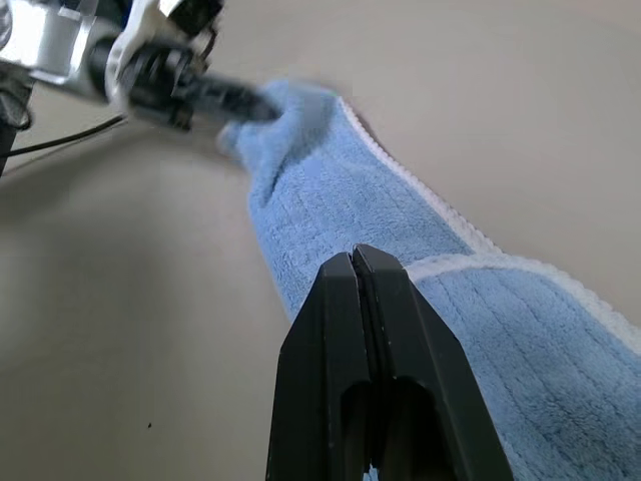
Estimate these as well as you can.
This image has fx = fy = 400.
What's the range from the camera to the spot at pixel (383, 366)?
It's about 0.062 m away.
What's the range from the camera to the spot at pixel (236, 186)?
It's about 0.303 m away.
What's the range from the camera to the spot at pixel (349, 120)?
It's about 0.316 m away.
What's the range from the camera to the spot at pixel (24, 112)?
It's about 0.316 m away.
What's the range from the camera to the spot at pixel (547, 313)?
It's about 0.175 m away.
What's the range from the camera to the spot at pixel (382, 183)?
It's about 0.265 m away.
